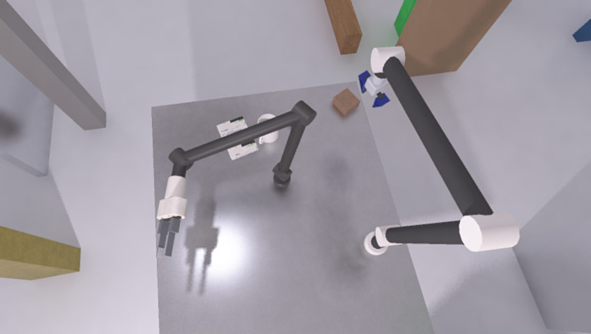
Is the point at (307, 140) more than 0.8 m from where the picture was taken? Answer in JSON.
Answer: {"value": true}
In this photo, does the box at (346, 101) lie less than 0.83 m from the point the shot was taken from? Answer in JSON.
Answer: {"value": false}
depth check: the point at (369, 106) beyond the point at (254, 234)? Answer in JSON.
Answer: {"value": true}
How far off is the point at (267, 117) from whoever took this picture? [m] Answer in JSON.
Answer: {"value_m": 1.46}
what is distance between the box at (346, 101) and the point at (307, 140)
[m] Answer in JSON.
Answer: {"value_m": 0.26}
